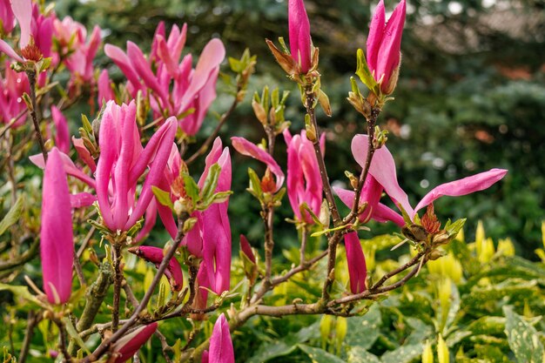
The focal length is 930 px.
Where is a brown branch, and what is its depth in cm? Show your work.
Pixel: (35, 112)
Opposite edges: (29, 70), (43, 161)
Size in pixels = √((43 - 29)² + (161 - 70)²) = 92 px
True size ≈ 6.0 cm
Depth = focal length · true size / size in pixels = 930 · 6.0 / 92 = 60.7 cm
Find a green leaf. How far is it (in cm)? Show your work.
Pixel: (366, 72)
Opposite edges: (358, 50), (375, 93)
Size in pixels = √((375 - 358)² + (93 - 50)²) = 46 px
True size ≈ 2.7 cm
Depth = focal length · true size / size in pixels = 930 · 2.7 / 46 = 54.6 cm
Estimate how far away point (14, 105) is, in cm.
79.8
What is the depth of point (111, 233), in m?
0.528
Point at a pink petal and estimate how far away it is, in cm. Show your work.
Pixel: (56, 231)
Opposite edges: (54, 148), (57, 303)
Size in pixels = √((57 - 54)² + (303 - 148)²) = 155 px
True size ≈ 7.8 cm
Depth = focal length · true size / size in pixels = 930 · 7.8 / 155 = 46.8 cm
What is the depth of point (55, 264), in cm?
47.3
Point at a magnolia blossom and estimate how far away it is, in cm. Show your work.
Pixel: (396, 192)
Opposite edges: (337, 189), (501, 178)
Size in pixels = √((501 - 337)² + (189 - 178)²) = 164 px
True size ≈ 9.9 cm
Depth = focal length · true size / size in pixels = 930 · 9.9 / 164 = 56.1 cm
